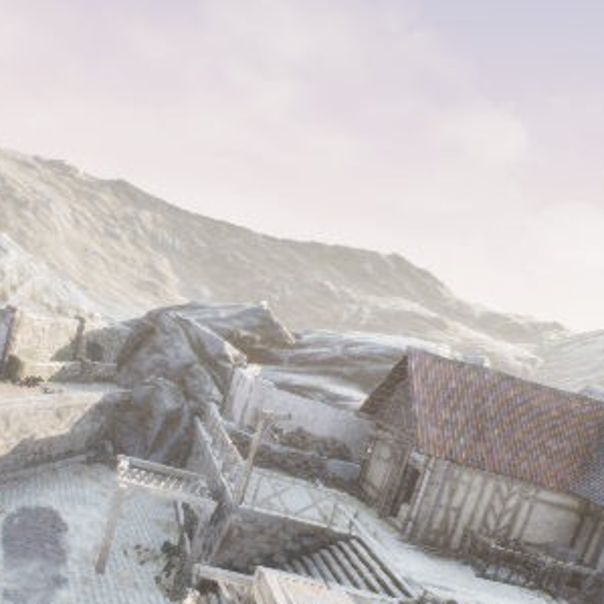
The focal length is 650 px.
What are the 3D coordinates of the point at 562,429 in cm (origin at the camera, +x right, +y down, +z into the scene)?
(871, 461, 2386)

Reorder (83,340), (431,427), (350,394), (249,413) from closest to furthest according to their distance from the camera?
1. (431,427)
2. (249,413)
3. (83,340)
4. (350,394)

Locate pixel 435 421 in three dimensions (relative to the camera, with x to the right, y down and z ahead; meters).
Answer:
(4.17, 4.03, 21.80)

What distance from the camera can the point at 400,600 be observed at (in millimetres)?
14795

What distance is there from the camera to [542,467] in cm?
2220

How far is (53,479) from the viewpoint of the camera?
25.3 meters

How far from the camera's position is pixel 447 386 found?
23.1 metres

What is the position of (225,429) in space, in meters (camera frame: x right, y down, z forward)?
(-3.18, 5.25, 25.73)

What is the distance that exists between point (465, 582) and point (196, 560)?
7.82m

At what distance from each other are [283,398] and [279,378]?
1055 centimetres

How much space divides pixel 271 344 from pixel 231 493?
24.0 meters

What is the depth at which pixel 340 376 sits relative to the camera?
40.1m

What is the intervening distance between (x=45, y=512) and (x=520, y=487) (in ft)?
53.3

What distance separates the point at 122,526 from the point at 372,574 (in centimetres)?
1010

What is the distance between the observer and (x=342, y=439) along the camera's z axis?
2676 cm

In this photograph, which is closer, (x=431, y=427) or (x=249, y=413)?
(x=431, y=427)

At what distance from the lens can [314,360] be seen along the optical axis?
41.3 meters

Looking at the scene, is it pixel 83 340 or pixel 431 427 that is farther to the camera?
pixel 83 340

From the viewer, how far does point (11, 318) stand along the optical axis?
27.0m

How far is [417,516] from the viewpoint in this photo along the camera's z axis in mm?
21088

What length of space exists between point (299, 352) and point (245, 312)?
4.45 m

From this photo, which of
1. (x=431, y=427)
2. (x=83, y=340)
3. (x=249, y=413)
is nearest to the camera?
(x=431, y=427)
